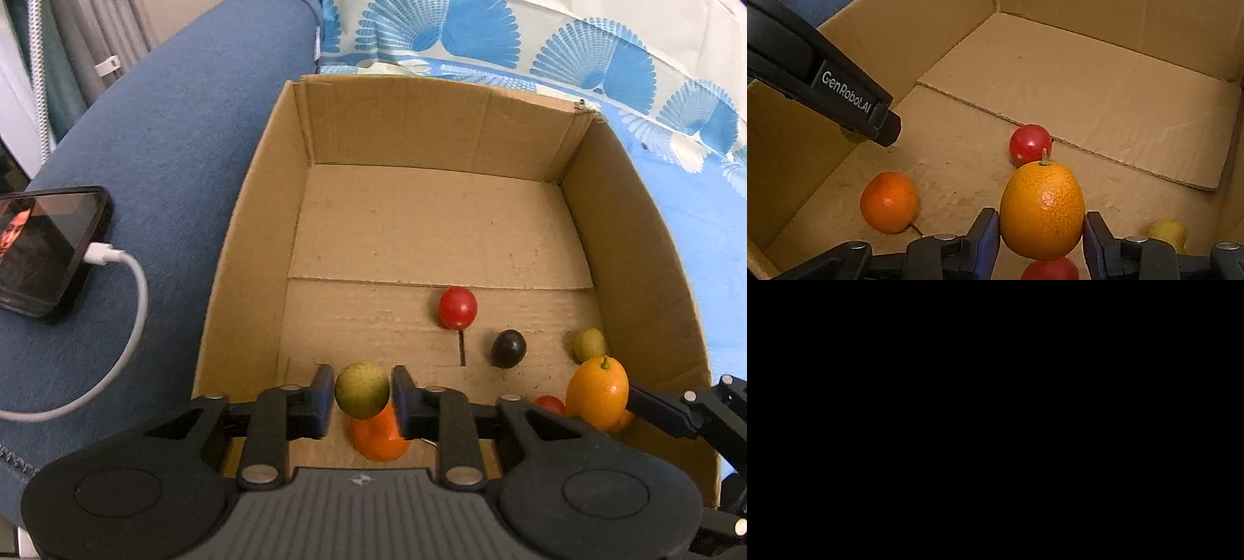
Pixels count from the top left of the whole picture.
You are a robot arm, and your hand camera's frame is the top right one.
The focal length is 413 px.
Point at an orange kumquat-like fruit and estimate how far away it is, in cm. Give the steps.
Pixel: (1041, 209)
Opposite edges: (1034, 259), (1050, 161)
Size in the image = √((1050 - 1034)² + (259 - 161)²) = 99 px
Actual size ≈ 3.4 cm
Depth = focal length × actual size / size in the image = 413 × 3.4 / 99 = 14.2 cm
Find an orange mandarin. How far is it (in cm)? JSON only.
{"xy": [890, 201], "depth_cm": 23.3}
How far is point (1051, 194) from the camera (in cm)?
13.4
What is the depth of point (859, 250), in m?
0.09
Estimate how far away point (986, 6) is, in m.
0.41
